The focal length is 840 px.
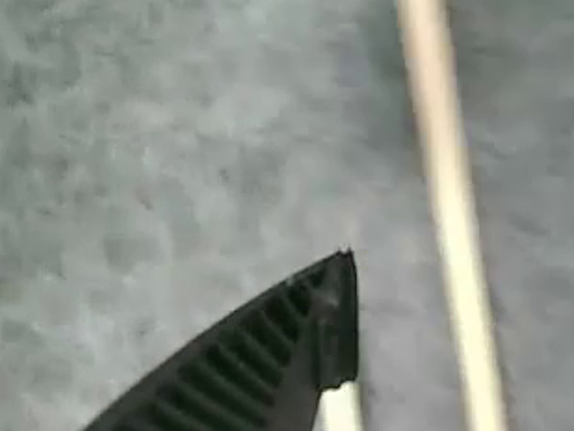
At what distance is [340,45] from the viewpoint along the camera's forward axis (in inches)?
5.68

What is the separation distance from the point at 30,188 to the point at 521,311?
0.091 meters

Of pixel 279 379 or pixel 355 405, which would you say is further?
pixel 355 405

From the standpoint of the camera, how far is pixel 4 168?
0.159 meters

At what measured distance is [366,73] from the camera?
14.4cm

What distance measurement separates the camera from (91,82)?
15.3 centimetres

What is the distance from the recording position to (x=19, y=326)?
6.50 inches

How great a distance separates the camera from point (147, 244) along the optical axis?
0.158m

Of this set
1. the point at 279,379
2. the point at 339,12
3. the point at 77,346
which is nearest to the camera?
the point at 279,379

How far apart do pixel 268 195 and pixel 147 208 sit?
22 mm

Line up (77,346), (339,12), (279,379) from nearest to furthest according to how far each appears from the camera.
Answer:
1. (279,379)
2. (339,12)
3. (77,346)

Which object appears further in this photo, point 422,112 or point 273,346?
point 422,112

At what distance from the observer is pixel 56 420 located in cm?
16.8

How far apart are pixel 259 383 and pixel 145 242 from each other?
0.064 meters

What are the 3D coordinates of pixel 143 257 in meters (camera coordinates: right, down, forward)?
(-0.025, 0.007, 0.158)

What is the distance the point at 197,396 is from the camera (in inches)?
3.80

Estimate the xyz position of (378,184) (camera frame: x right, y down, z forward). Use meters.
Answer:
(0.016, -0.005, 0.148)

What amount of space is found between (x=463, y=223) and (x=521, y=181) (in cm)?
1.3

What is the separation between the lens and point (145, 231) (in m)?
0.157

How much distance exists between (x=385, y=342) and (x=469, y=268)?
2.1 cm

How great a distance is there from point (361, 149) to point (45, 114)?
56 millimetres

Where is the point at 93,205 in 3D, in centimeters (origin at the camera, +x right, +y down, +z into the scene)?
(-3.4, -0.2, 15.8)
